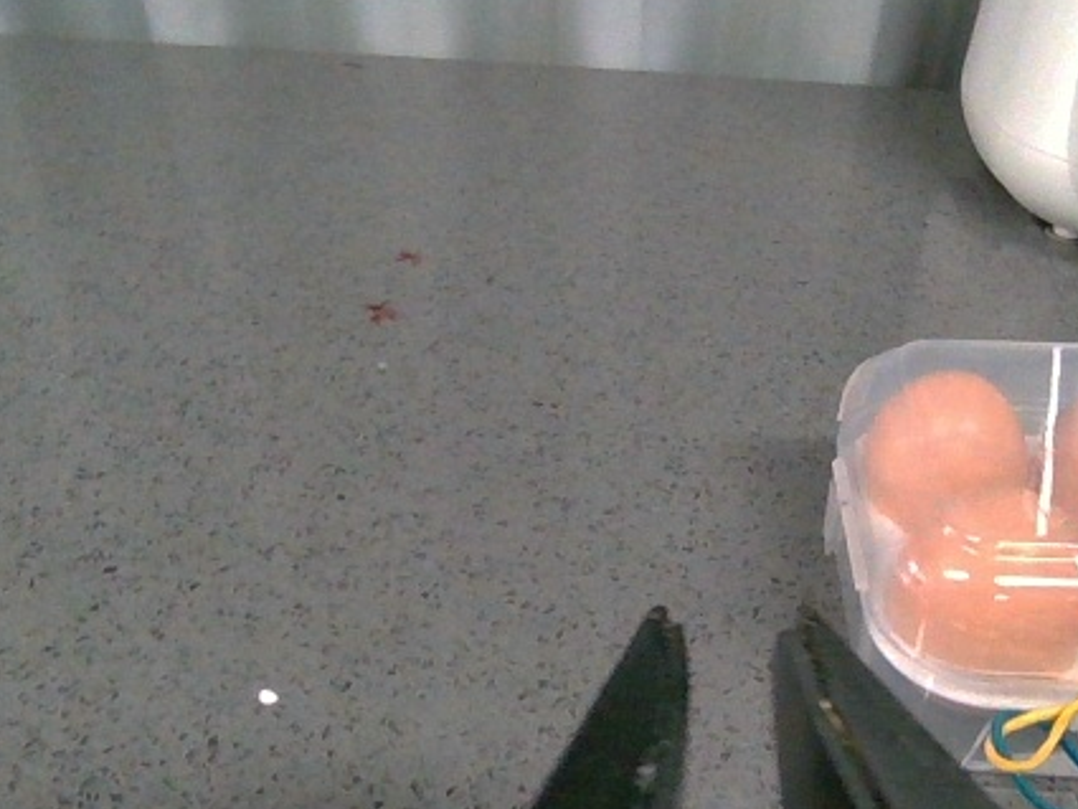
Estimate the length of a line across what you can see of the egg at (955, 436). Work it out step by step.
Actual size ≈ 4.2 cm
Edge pixels: (865, 478), (1012, 410)
Apparent size = √((1012 − 865)² + (478 − 410)²) = 162 px
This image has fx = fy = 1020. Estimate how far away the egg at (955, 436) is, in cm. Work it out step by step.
Depth = focal length × actual size / apparent size = 1020 × 4.2 / 162 = 26.4 cm
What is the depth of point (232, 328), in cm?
38.2
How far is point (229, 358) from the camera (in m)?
0.364
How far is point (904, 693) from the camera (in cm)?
21.9
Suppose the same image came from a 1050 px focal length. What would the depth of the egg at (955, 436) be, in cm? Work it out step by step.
Depth = focal length × actual size / apparent size = 1050 × 4.2 / 162 = 27.2 cm
